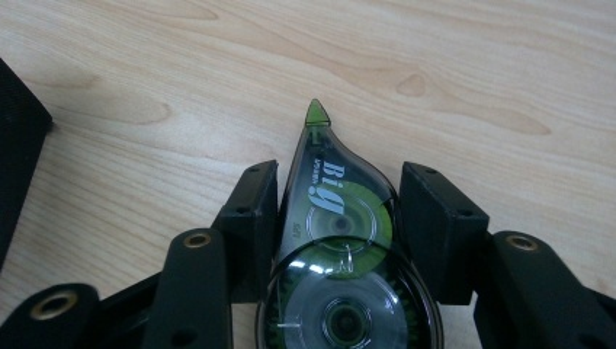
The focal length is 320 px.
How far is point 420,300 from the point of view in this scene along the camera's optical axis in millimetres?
72

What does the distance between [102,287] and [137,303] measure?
0.154ft

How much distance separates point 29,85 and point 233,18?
0.098 meters

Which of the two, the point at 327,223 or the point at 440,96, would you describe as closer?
the point at 327,223

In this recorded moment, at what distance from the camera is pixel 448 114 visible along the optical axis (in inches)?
5.25

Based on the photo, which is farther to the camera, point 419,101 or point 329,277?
point 419,101

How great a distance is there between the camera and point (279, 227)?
0.087 metres

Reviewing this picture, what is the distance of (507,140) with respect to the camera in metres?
0.127

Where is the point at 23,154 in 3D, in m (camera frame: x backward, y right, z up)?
(-0.112, -0.101, 0.007)

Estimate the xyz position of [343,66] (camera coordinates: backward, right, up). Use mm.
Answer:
(-146, 17, 51)

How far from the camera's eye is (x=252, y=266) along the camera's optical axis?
7.4cm

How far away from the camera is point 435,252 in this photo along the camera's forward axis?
2.99 inches

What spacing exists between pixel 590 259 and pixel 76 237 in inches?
6.83

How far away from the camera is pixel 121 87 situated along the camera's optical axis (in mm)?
139

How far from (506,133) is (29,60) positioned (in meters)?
0.216

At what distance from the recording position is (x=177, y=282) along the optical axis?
0.056m

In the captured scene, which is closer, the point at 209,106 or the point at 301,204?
the point at 301,204

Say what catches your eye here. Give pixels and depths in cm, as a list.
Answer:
- pouch [18, 167]: 10.9 cm
- desk [436, 66]: 14.7 cm
